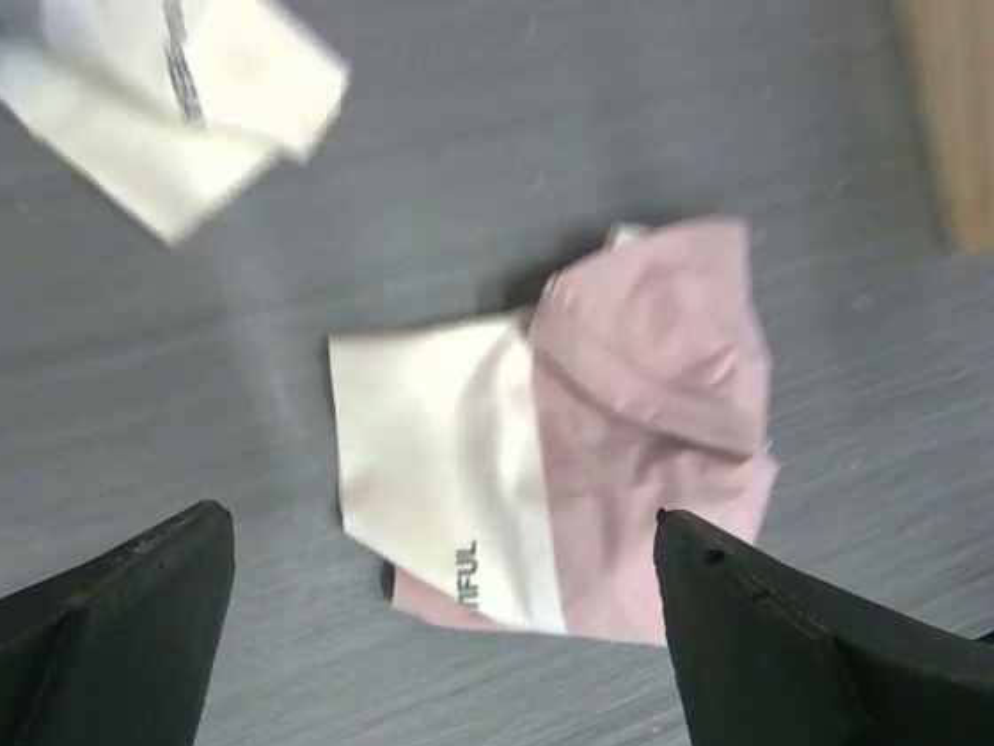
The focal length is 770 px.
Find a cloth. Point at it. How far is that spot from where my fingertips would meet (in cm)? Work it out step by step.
Where the fingertips would meet: pixel (441, 523), depth ~ 14.9 cm
Cloth: pixel (540, 425), depth ~ 26.9 cm
Forward = object depth - fingertip depth = 26.9 - 14.9 = 12.0 cm
Right of the fingertips ~ 3.3 cm
Down from the fingertips ~ -2.0 cm
Total distance = sqrt(forward**2 + right**2 + down**2) = sqrt(12.0**2 + 3.3**2 + (-2.0)**2) = 12.6 cm
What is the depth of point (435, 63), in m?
0.26
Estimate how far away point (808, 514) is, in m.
0.33
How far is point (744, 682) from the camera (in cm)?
10.3
